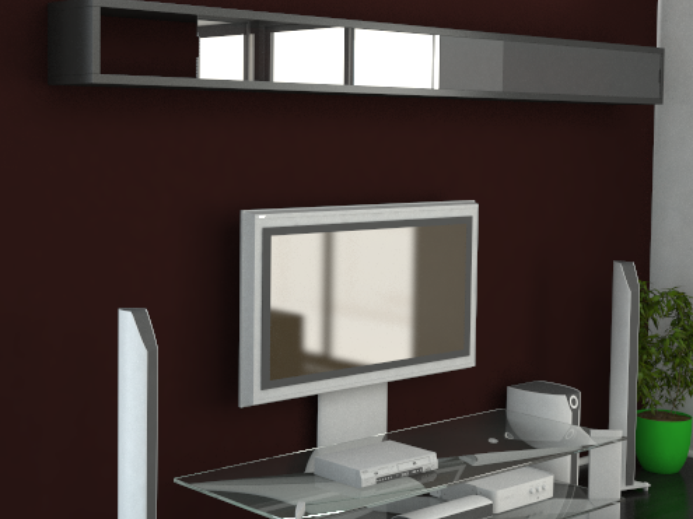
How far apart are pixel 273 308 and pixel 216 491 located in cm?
78

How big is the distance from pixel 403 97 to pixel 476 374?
1504 millimetres

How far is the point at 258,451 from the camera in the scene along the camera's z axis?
5365 millimetres

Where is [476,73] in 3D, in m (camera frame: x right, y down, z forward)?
(0.59, -0.85, 5.69)

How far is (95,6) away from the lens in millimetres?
4256

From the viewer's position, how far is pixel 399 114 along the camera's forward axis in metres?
5.80

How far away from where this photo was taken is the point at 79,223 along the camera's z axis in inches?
182

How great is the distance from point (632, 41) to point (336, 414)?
2.93 metres

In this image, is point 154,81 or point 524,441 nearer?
point 154,81

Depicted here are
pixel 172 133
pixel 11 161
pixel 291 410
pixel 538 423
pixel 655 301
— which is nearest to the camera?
pixel 11 161

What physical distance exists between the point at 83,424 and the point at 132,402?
1.26ft

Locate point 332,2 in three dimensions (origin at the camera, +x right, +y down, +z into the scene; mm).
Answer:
(-62, -1137, 5444)

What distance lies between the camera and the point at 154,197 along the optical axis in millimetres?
4869

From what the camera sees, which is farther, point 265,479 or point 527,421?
point 527,421

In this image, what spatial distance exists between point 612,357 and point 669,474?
81 centimetres

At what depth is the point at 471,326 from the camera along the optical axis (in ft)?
19.6

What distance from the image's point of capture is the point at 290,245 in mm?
5131

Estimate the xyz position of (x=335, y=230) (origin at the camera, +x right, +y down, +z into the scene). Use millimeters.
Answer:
(-49, -126, 5303)

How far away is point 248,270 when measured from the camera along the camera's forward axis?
5.02 m

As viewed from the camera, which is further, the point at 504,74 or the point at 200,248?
the point at 504,74

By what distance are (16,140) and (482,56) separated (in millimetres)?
2286

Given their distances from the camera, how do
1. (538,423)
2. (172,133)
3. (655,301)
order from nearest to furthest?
(172,133) → (538,423) → (655,301)

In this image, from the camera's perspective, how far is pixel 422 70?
5.45m
